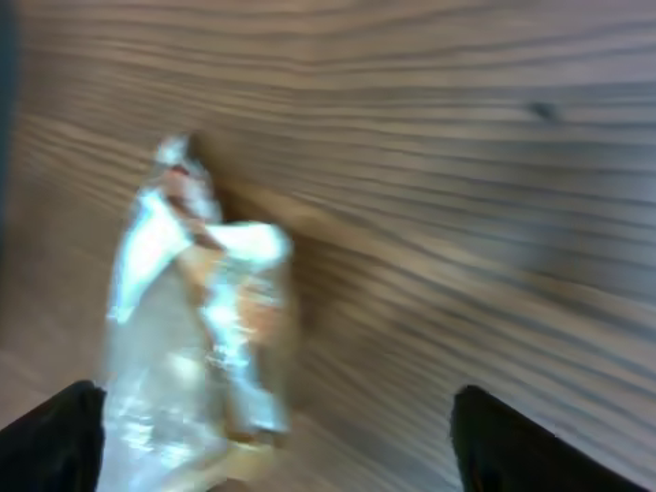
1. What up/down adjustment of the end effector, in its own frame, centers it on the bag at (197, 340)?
down by 2.3 cm
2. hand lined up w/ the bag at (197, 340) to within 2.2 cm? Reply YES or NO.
NO
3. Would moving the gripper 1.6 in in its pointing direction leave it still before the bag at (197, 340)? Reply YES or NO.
YES
